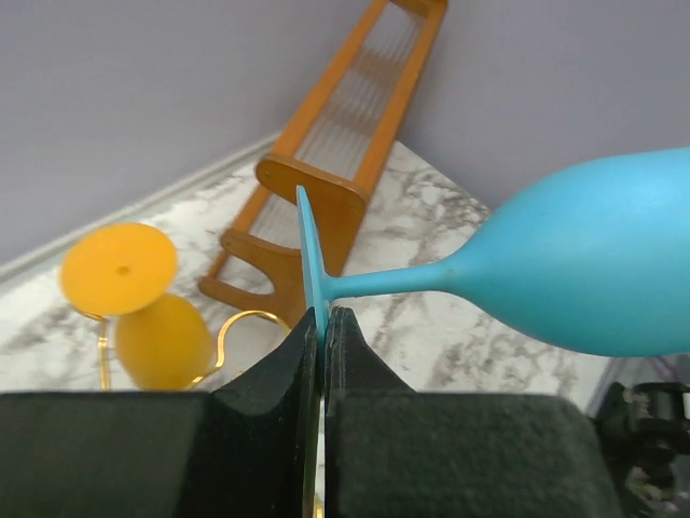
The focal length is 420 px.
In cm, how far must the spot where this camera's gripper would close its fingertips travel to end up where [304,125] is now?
32.7

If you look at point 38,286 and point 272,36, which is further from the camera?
point 272,36

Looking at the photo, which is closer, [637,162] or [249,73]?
[637,162]

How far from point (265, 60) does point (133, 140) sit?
256mm

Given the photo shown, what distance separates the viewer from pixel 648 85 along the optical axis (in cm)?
61.5

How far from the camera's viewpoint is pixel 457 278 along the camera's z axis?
15.5 cm

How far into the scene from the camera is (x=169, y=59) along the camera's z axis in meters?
0.577

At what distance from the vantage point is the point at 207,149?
742mm

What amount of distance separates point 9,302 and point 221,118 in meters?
0.415

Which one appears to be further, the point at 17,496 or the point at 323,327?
the point at 323,327

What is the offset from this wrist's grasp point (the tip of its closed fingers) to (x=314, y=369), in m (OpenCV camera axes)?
(-0.001, 0.005, -0.055)

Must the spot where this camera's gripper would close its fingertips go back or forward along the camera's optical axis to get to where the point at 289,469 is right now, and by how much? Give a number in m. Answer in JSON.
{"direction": "back", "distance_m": 0.093}

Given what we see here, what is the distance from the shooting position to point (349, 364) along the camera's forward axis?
3.64 inches

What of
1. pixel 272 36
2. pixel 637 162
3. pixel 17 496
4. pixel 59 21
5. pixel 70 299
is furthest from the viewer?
pixel 272 36

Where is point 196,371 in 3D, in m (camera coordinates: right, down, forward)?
(-0.148, 0.104, 0.408)

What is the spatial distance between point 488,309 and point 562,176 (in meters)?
0.056

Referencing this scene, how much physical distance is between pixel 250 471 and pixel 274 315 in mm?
549

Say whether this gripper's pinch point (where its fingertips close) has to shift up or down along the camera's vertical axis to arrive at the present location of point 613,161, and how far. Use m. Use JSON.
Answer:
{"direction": "up", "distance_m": 0.056}

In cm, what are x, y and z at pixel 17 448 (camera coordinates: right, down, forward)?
(-2.4, 1.3, 3.1)

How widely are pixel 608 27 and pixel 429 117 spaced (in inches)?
13.85

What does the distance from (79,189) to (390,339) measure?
506 mm

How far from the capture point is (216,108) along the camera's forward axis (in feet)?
2.285

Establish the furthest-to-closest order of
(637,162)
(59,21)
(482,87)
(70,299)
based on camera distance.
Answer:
(482,87), (59,21), (70,299), (637,162)

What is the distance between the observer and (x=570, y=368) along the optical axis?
689 millimetres

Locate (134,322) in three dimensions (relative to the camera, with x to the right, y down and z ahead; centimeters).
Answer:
(-17.2, 4.6, 33.7)

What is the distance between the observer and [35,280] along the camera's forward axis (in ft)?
1.915

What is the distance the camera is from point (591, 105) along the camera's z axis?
67.8cm
